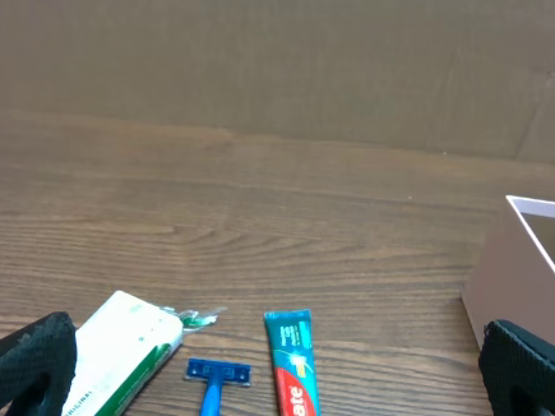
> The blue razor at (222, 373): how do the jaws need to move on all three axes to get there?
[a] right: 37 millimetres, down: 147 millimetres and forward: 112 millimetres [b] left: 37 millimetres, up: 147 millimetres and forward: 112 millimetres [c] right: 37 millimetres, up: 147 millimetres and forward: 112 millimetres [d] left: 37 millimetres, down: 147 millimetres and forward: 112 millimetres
[d] left: 37 millimetres, down: 147 millimetres and forward: 112 millimetres
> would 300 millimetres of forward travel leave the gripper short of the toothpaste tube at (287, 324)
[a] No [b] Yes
[a] No
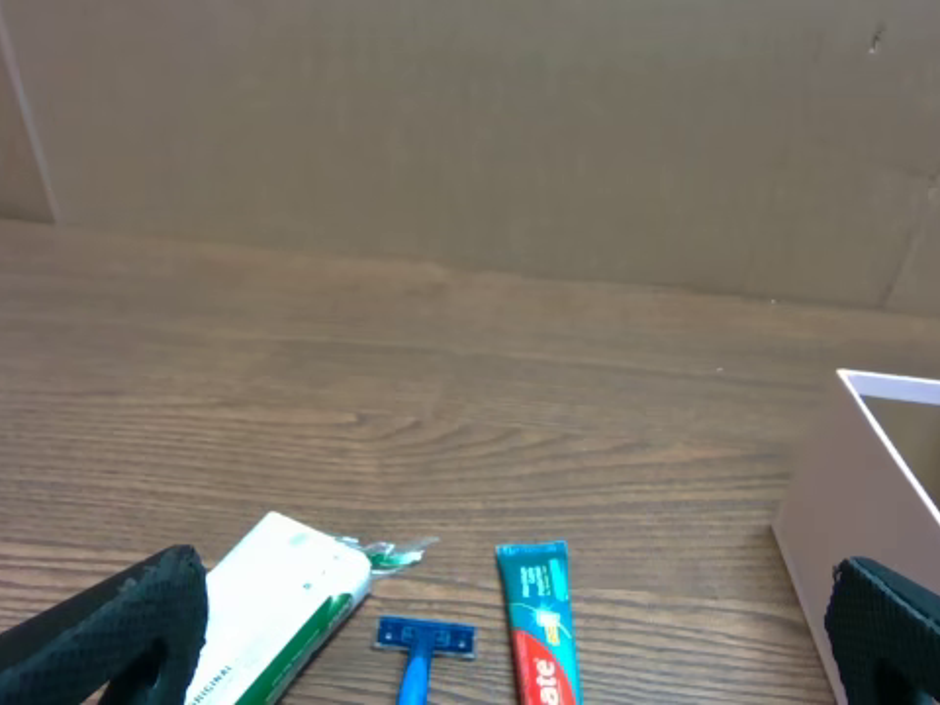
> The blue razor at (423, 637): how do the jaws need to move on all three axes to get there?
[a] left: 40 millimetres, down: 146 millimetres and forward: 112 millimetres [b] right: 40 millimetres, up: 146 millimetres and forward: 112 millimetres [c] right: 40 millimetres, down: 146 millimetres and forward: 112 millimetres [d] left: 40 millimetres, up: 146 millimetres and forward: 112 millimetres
[a] left: 40 millimetres, down: 146 millimetres and forward: 112 millimetres
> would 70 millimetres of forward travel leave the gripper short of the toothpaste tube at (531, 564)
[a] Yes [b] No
[a] Yes
